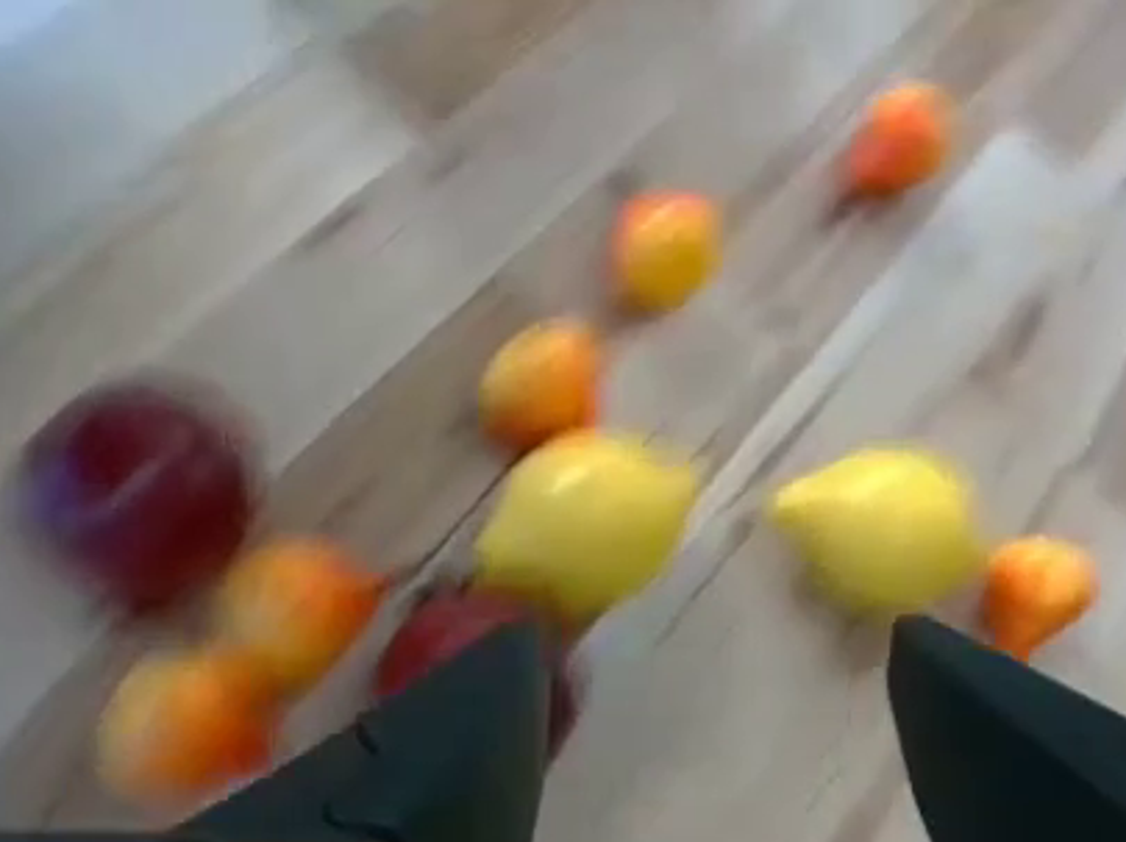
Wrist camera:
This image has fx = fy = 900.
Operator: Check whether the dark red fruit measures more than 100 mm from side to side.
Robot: no
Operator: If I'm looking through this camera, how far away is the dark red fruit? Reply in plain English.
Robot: It's about 182 mm away.
